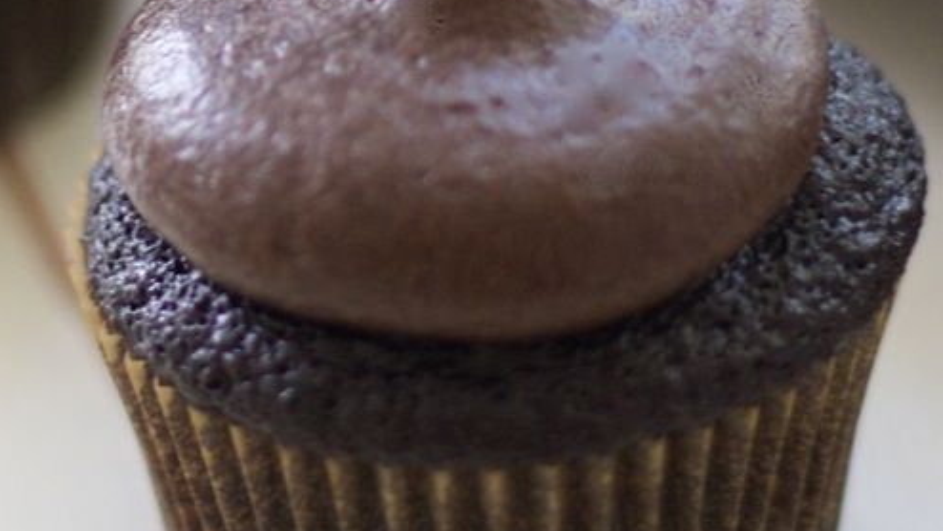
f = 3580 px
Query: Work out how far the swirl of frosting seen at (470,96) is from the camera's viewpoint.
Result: 28.8 cm
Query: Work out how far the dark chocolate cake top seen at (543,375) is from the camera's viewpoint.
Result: 28.6 cm
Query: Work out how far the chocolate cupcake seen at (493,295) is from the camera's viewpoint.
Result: 28.2 cm
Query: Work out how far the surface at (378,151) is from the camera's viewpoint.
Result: 28.5 cm
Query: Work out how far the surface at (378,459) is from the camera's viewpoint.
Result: 28.8 cm
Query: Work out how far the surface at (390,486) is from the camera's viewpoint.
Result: 29.3 cm
